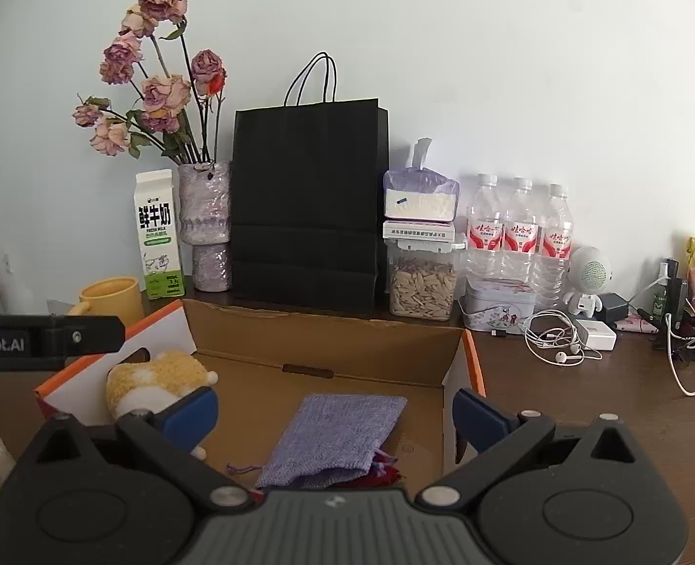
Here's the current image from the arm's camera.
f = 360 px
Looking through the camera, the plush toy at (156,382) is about 26.4 cm away.
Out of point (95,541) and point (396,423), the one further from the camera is point (396,423).
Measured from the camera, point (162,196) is 56.0 cm away.
